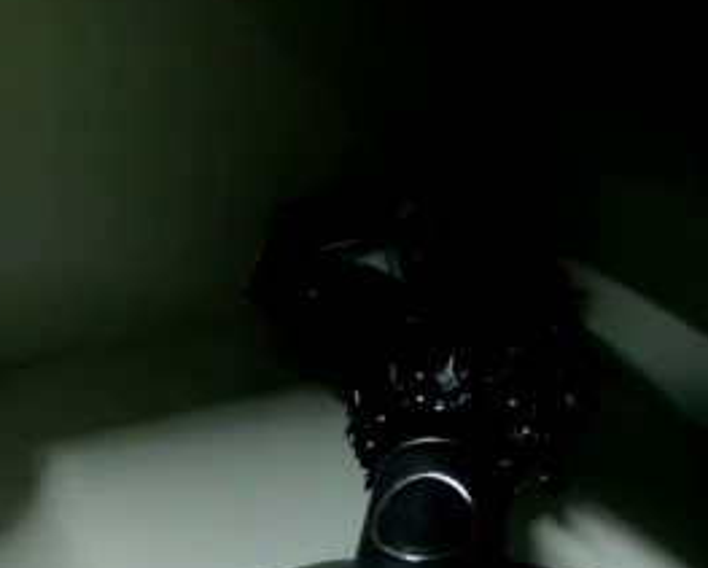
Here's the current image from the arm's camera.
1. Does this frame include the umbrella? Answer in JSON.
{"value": true}
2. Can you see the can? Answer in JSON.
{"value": false}
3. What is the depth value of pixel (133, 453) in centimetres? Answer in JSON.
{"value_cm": 12.8}
